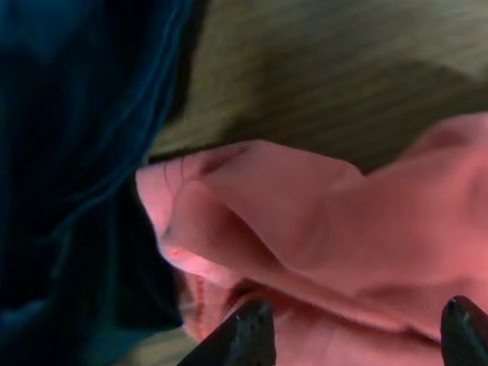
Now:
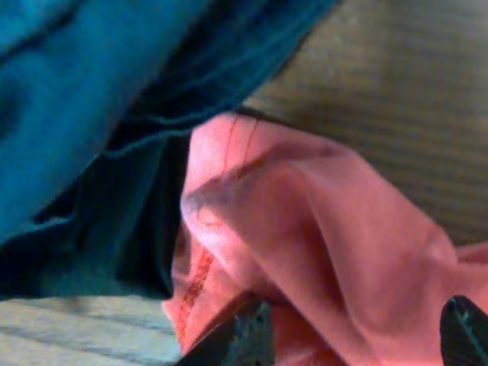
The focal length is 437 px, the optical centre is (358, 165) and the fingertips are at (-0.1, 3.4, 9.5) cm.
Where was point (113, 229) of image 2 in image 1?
[104, 293]
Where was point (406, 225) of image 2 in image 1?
[320, 176]
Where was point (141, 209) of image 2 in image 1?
[117, 266]
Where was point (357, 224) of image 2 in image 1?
[266, 197]
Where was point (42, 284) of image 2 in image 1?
[87, 361]
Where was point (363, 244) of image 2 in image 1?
[275, 209]
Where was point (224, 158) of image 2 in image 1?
[171, 198]
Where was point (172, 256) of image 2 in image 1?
[176, 293]
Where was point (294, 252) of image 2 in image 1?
[231, 243]
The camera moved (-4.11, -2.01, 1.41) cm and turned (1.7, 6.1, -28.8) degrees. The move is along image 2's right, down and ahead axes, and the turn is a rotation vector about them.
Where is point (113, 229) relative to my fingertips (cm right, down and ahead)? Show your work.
In image 1: (104, 293)
Lens distortion: small
Corrected for the turn = (104, 293) rotated by (-1.7, -6.1, 28.8) degrees = (0, 155)
Parallax in x = 0 − 113 = -113 px
Pixels from centre = 0 − 358 = -358 px
Depth = (focal length × move right − pixels from centre × move ahead) / parallax = (437 × (-4.11) − (-358) × 1.41) / (-113) = (-1796.07 − (-504.78)) / (-113) = -1291.29 / (-113) = 11.4 cm
Right of the camera = (x − centre x) × depth / focal length = (113 − 358) × 11.4 / 437 = -6.4 cm
Down from the camera = (y − centre y) × depth / focal length = (229 − 165) × 11.4 / 437 = 1.7 cm
From the fingertips = (right, down, depth) − fingertips = (-6.4, 1.7, 11.4) − (-0.1, 3.4, 9.5) = (-6.3, -1.7, 1.9) cm
Between the fingers? no
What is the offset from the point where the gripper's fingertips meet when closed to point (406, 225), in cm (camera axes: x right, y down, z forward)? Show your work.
In image 1: (320, 176)
Lens distortion: small
Corrected for the turn = (320, 176) rotated by (-1.7, -6.1, 28.8) degrees = (271, 157)
Parallax in x = 271 − 406 = -135 px
Pixels from centre = 271 − 358 = -87 px
Depth = (focal length × move right − pixels from centre × move ahead) / parallax = (437 × (-4.11) − (-87) × 1.41) / (-135) = (-1796.07 − (-122.67)) / (-135) = -1673.4 / (-135) = 12.4 cm
Right of the camera = (x − centre x) × depth / focal length = (406 − 358) × 12.4 / 437 = 1.4 cm
Down from the camera = (y − centre y) × depth / focal length = (225 − 165) × 12.4 / 437 = 1.7 cm
From the fingertips = (right, down, depth) − fingertips = (1.4, 1.7, 12.4) − (-0.1, 3.4, 9.5) = (1.5, -1.7, 2.9) cm
Between the fingers? no
